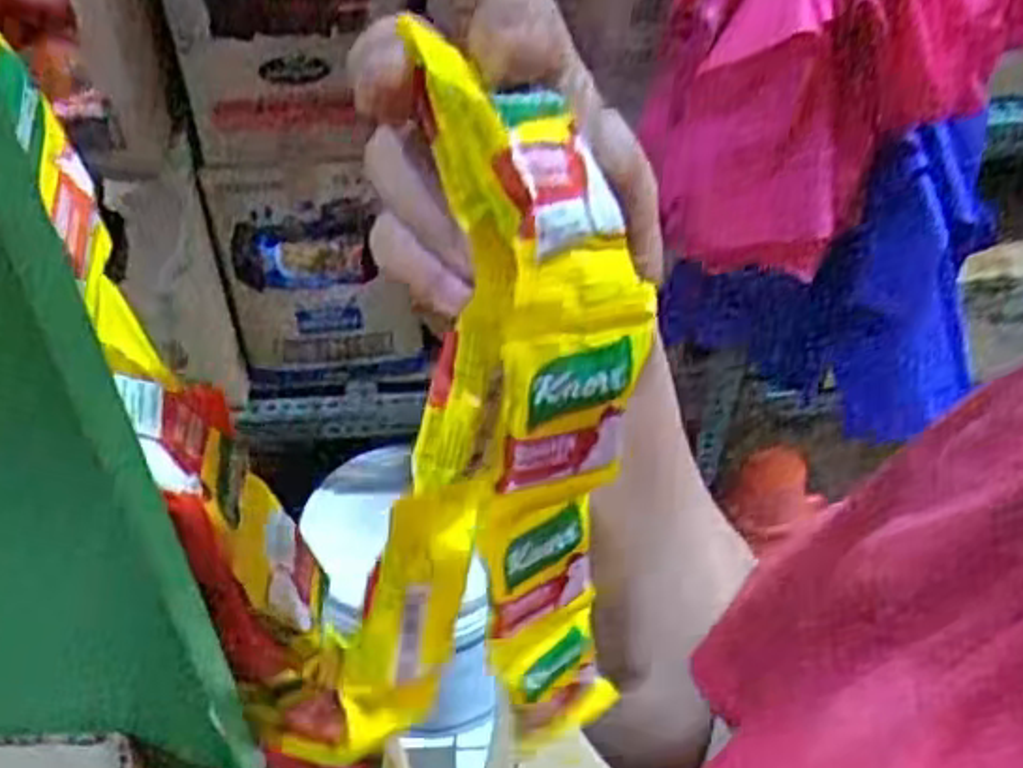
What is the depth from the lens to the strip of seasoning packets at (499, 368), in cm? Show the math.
Edges: (452, 42), (306, 761)
True size parallel to the image plane ≈ 18.2 cm
Size in the image = √((452 - 306)² + (761 - 42)²) = 734 px
Focal length ≈ 1110 px
Distance = focal length · true size / size in the image = 1110 · 18.2 / 734 = 27.5 cm
